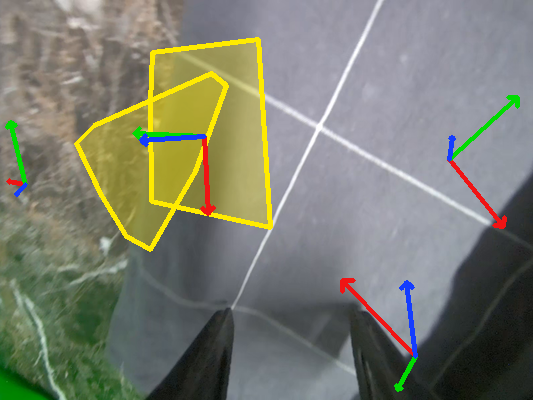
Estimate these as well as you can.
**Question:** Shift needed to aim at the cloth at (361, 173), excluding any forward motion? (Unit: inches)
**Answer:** 1 inch right, 2 inches up

